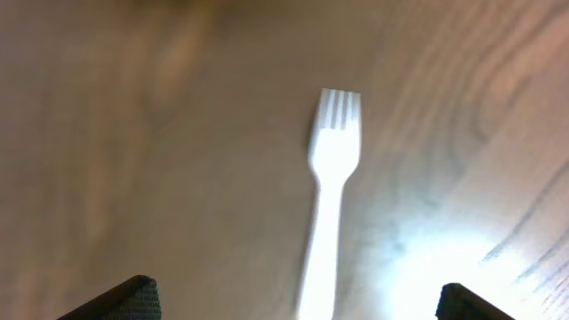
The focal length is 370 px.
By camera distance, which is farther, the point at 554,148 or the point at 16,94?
the point at 16,94

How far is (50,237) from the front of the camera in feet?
0.82

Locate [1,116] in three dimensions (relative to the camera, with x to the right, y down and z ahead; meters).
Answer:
(-0.178, -0.027, 0.235)

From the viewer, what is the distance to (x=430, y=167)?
0.22 meters

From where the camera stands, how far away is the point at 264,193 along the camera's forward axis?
0.23 meters

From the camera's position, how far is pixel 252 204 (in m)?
0.23

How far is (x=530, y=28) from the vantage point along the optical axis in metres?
0.20

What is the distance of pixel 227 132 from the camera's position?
226mm

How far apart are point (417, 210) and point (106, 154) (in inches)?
7.85

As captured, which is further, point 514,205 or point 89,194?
point 89,194

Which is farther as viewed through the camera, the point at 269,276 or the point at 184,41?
the point at 269,276

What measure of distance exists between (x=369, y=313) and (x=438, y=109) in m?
0.14

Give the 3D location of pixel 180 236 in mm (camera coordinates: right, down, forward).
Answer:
(-68, 50, 242)

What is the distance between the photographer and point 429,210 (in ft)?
0.74

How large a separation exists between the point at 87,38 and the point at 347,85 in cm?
15.6

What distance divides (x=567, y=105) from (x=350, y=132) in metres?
0.12

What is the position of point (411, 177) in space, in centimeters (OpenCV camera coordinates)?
(7.8, 1.1, 22.2)

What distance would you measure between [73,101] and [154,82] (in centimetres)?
5.4

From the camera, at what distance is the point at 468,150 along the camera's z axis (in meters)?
0.21

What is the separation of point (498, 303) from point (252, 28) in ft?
0.77

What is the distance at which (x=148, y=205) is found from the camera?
240mm
